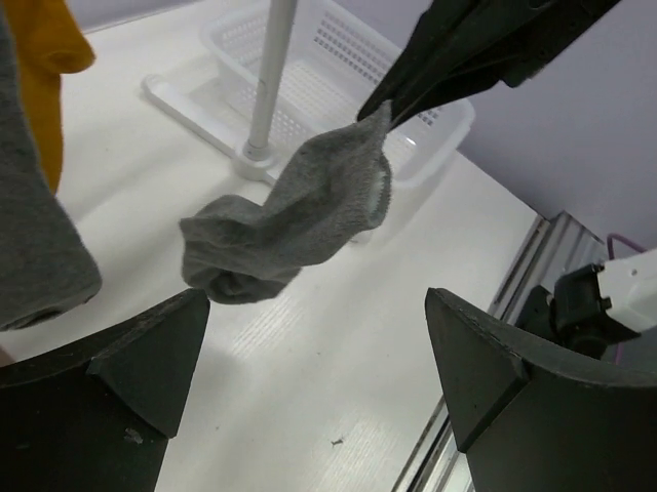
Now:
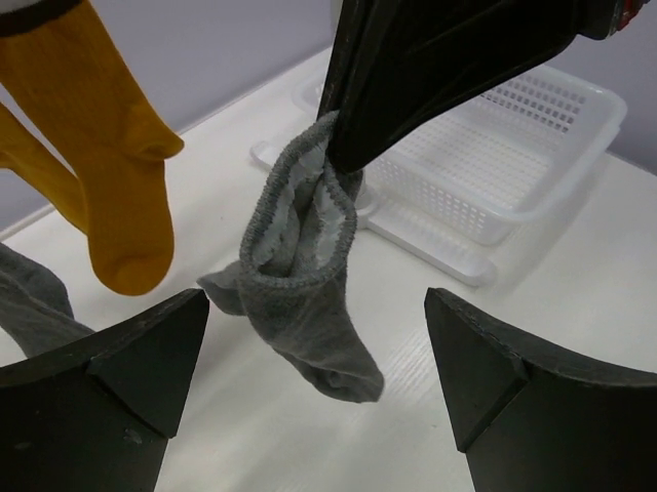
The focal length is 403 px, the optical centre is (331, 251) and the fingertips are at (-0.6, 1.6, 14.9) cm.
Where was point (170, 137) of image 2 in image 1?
[84, 49]
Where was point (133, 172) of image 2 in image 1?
[31, 80]
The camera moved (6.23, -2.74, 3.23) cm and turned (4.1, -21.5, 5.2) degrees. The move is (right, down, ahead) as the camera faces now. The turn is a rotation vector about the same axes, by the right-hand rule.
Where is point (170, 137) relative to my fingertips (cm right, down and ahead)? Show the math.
Match in image 1: (84, 49)
Lens distortion: small
With the camera's turn undone = (84, 49) rotated by (-4.1, 21.5, -5.2) degrees = (251, 122)
Parallax in x = 251 - 170 = 81 px
Pixels from centre = 251 - 331 = -80 px
Depth = (focal length * move right - pixels from centre * move ahead) / parallax = (403 * 6.23 - (-80) * 3.23) / 81 = (2510.69 - (-258.4)) / 81 = 2769.09 / 81 = 34.2 cm
Right of the camera = (x - centre x) * depth / focal length = (170 - 331) * 34.2 / 403 = -13.7 cm
Down from the camera = (y - centre y) * depth / focal length = (137 - 251) * 34.2 / 403 = -9.7 cm
From the fingertips = (right, down, depth) - fingertips = (-13.7, -9.7, 34.2) - (-0.6, 1.6, 14.9) = (-13.1, -11.3, 19.3) cm
Between the fingers? no
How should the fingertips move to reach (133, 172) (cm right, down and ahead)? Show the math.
Match in image 1: (31, 80)
Lens distortion: small
With the camera's turn undone = (31, 80) rotated by (-4.1, 21.5, -5.2) degrees = (216, 155)
Parallax in x = 216 - 133 = 83 px
Pixels from centre = 216 - 331 = -115 px
Depth = (focal length * move right - pixels from centre * move ahead) / parallax = (403 * 6.23 - (-115) * 3.23) / 83 = (2510.69 - (-371.45)) / 83 = 2882.14 / 83 = 34.7 cm
Right of the camera: about -17.2 cm
Down from the camera: about -6.9 cm
From the fingertips = (right, down, depth) - fingertips = (-17.2, -6.9, 34.7) - (-0.6, 1.6, 14.9) = (-16.6, -8.5, 19.8) cm
Between the fingers? no
